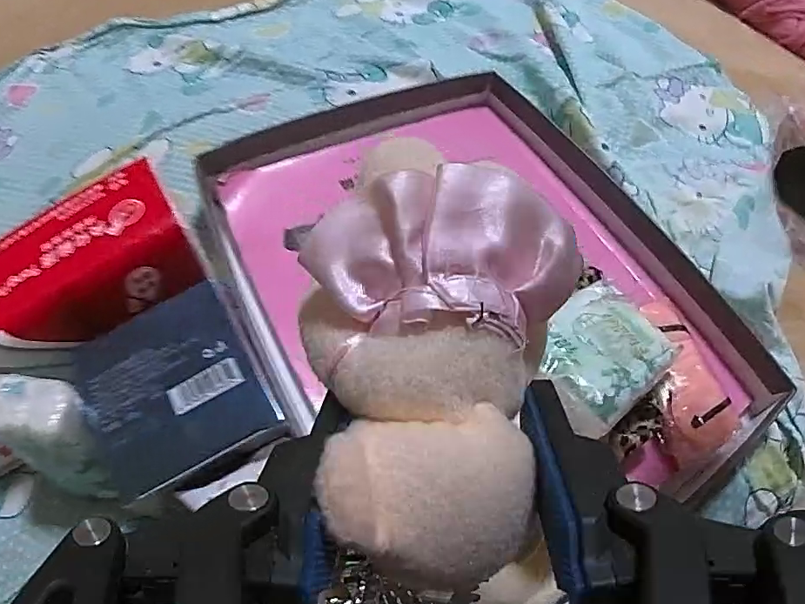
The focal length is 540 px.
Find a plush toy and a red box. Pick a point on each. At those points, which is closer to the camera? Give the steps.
Plush toy: pixel (442, 267), depth ≈ 10.7 cm
Red box: pixel (109, 251), depth ≈ 19.3 cm
Compare the depths: 10.7 < 19.3
Answer: plush toy
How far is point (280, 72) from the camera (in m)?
0.416
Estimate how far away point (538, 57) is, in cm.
42.5
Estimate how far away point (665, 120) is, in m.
0.414
